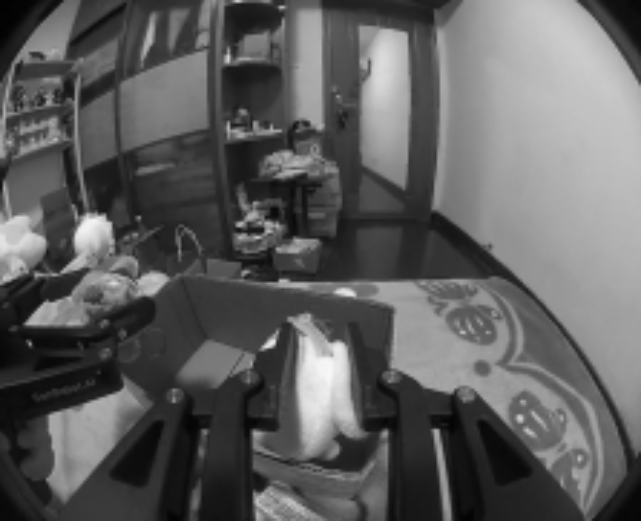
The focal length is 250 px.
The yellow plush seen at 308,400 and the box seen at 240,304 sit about 0.18 m from each other.
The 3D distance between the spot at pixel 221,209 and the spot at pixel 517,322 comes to 1.37 m.
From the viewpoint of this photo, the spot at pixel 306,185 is 1.21 m away.
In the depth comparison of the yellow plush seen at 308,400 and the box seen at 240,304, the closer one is the yellow plush.
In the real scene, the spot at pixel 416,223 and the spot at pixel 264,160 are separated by 1.39 m, point to point.
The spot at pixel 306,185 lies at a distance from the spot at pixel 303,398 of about 1.22 m.
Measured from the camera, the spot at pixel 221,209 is 1.28 m away.
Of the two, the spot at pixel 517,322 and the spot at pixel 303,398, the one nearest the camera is the spot at pixel 303,398.
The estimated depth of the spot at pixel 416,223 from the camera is 2.00 m.
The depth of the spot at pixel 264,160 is 1.21 m.
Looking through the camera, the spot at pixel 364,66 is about 1.41 m away.
